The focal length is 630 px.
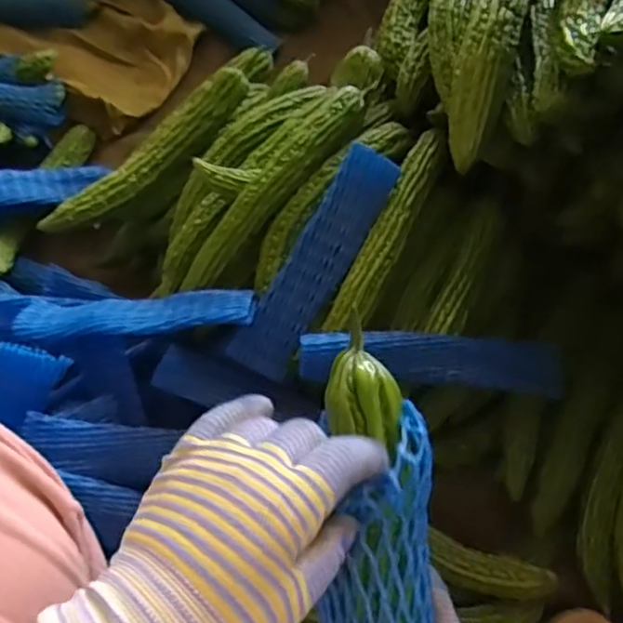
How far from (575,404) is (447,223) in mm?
226

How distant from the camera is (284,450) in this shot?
0.925 ft

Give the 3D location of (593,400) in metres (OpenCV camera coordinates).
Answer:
(0.288, 0.091, 0.645)

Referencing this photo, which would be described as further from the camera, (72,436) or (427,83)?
(427,83)

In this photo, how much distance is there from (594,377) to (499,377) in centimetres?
14.3

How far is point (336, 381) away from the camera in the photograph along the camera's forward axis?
34.7 centimetres

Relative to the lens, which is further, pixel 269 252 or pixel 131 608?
pixel 269 252

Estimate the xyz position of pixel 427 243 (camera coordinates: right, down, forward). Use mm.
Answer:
(118, -70, 643)

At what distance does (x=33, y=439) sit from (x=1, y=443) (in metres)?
0.223

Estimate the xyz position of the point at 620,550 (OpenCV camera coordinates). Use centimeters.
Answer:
(28.6, 22.1, 58.5)

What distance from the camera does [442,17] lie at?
636 millimetres

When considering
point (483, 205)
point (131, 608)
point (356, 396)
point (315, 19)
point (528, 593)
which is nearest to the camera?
point (131, 608)

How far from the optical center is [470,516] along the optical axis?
2.114ft

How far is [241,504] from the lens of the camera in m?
0.254

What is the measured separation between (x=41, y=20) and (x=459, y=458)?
91.0 centimetres

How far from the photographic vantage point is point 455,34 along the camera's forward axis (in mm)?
624

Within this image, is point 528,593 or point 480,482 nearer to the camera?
point 528,593

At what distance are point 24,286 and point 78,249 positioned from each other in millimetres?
80

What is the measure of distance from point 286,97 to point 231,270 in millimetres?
232

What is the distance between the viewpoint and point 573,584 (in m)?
0.606

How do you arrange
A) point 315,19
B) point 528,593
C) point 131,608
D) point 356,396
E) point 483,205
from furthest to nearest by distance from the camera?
point 315,19 → point 483,205 → point 528,593 → point 356,396 → point 131,608

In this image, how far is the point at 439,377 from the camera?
0.566 meters

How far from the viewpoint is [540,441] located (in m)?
0.639
